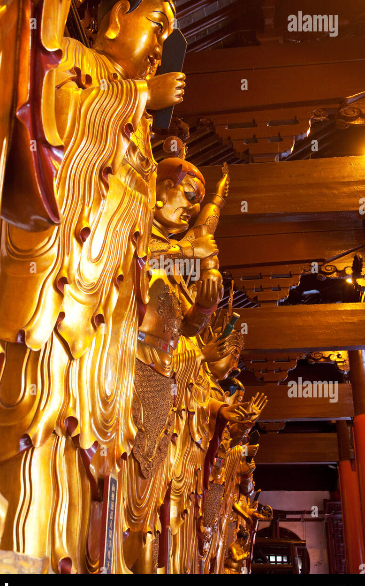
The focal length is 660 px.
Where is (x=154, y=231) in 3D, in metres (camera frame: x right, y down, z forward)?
(-0.12, -0.26, 2.73)

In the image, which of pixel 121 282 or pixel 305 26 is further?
pixel 305 26

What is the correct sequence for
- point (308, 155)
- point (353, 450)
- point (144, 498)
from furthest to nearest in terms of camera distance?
point (353, 450), point (308, 155), point (144, 498)

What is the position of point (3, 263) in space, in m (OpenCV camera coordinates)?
(-0.42, -0.07, 1.53)

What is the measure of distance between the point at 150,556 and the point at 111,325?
103 centimetres

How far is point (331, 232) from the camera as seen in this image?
630cm

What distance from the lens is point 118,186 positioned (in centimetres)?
196

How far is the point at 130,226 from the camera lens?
6.40ft

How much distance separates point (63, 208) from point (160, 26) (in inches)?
34.1

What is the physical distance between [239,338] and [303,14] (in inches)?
104

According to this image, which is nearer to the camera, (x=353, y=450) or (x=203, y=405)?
(x=203, y=405)

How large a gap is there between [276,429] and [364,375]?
3.20m

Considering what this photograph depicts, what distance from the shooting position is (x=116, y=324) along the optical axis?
76.0 inches

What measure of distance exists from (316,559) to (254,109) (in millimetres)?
10154

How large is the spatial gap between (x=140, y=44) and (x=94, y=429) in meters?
1.24

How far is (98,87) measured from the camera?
5.75 ft

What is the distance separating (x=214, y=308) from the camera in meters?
2.82

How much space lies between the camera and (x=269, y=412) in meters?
7.34

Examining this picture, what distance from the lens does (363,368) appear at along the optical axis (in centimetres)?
699

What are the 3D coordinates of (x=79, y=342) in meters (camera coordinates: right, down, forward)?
(-0.26, 0.13, 1.68)

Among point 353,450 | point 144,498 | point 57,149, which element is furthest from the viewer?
point 353,450

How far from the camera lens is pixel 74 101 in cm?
169

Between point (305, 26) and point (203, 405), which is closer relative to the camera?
point (203, 405)
